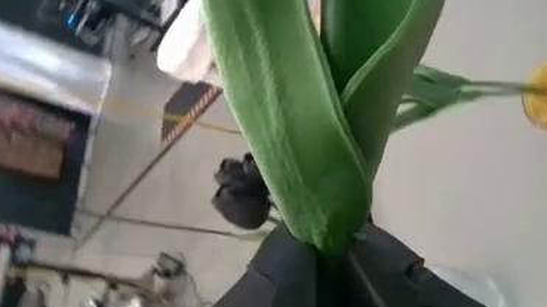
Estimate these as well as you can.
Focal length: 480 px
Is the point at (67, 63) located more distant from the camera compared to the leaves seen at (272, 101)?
yes
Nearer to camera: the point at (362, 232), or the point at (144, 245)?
It's the point at (362, 232).
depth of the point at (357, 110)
It's roughly 8.6 cm from the lens.
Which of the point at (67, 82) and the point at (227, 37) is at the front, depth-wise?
Should be the point at (227, 37).
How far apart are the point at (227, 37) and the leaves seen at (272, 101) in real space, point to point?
Approximately 1.3 cm.
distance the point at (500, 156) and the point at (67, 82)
It's about 493.6 cm.
